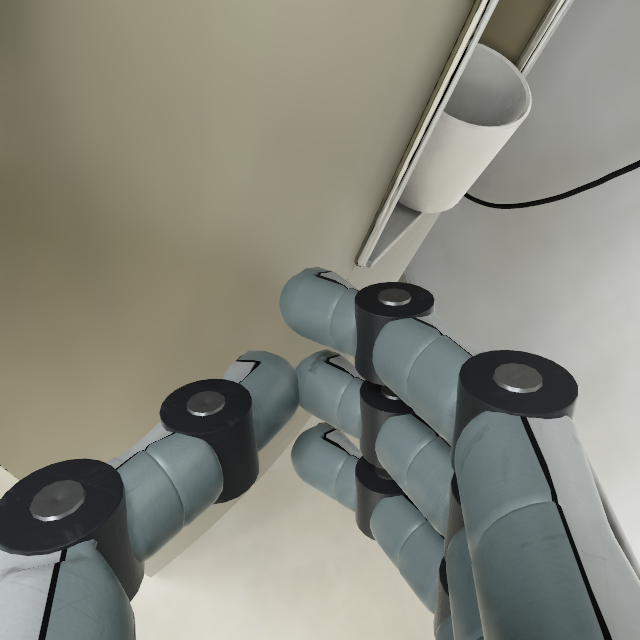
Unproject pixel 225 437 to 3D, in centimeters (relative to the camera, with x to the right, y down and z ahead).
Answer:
(-1.6, 2.0, 9.6)

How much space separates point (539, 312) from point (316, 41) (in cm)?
86.1

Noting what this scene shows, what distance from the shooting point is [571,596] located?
0.046 m

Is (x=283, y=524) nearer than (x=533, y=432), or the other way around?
(x=533, y=432)

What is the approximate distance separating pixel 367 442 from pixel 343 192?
166mm

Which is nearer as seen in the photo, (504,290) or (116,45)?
(116,45)

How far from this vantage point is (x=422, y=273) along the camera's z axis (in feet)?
4.236

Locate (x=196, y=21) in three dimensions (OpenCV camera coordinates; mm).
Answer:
(-25, -61, 116)

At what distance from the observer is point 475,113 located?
38.3cm

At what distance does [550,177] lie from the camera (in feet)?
2.816

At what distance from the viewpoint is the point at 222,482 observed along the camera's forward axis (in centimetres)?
9.7

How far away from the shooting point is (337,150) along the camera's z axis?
0.698 feet

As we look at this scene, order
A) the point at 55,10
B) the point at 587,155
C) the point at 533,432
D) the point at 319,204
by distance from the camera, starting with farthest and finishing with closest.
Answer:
the point at 587,155 > the point at 319,204 > the point at 55,10 > the point at 533,432

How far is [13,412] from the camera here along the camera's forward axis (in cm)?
19.0

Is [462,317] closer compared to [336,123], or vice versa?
[336,123]

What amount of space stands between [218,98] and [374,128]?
0.325ft

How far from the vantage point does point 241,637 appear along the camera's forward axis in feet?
3.430

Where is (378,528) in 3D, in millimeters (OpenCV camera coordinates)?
(11, 40, 108)

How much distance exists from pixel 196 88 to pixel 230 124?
0.80 inches

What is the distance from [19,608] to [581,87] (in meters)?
0.883

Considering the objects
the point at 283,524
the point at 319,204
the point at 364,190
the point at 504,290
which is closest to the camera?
the point at 319,204

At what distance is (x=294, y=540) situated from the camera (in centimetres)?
113.9

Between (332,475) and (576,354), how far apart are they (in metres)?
0.841
